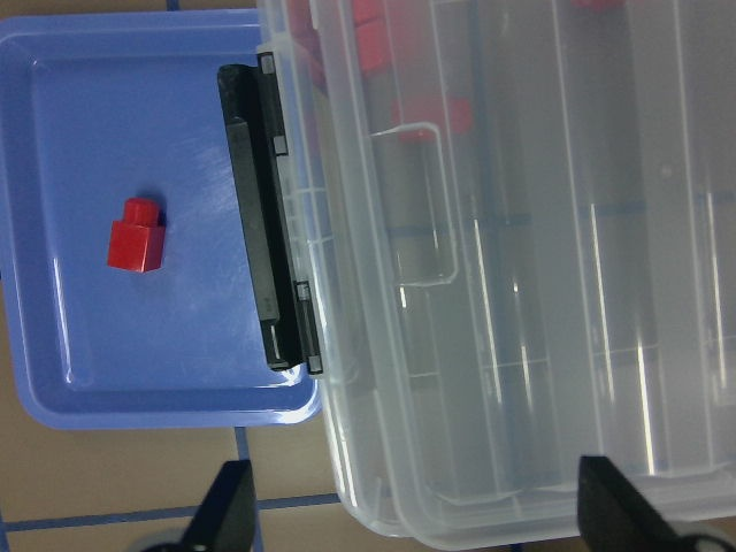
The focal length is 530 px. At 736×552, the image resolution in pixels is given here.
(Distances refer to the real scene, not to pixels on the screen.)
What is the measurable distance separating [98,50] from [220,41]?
10.0cm

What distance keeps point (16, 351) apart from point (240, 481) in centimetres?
40.6

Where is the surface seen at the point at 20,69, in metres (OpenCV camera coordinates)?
(-0.283, -0.168, 0.427)

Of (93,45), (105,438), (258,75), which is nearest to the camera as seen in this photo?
(258,75)

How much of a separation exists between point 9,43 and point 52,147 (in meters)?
0.082

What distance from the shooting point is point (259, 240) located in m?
0.308

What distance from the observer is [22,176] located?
0.434m

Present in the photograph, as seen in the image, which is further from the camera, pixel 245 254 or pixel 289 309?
pixel 245 254

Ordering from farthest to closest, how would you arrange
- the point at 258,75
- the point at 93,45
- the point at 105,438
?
the point at 105,438 → the point at 93,45 → the point at 258,75

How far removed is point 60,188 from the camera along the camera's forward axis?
449mm

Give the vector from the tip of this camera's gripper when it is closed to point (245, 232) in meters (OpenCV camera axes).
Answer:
(-0.085, -0.084, 0.149)

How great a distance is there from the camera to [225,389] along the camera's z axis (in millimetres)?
472

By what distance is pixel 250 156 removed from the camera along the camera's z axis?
0.301 m

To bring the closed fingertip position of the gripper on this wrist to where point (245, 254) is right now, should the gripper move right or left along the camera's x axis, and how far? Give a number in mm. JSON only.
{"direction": "left", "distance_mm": 120}

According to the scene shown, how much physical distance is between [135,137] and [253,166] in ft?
0.653

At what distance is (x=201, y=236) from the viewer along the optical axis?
454 mm

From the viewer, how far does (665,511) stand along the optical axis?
277 millimetres

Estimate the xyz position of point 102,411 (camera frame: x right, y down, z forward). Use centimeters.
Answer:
(-23.1, 11.4, 45.8)

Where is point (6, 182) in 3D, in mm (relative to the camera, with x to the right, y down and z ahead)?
(-290, -76, 423)

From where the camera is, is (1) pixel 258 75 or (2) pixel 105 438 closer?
(1) pixel 258 75

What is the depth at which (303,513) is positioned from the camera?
1.613ft

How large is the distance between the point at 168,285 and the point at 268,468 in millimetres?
187

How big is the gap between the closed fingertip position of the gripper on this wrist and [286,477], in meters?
0.361

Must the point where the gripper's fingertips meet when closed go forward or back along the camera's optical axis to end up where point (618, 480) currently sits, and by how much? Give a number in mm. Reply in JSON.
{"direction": "back", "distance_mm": 31}

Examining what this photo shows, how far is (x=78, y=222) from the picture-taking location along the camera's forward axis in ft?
1.487

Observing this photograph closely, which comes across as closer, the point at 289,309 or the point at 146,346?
the point at 289,309

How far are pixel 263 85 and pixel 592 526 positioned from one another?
9.88 inches
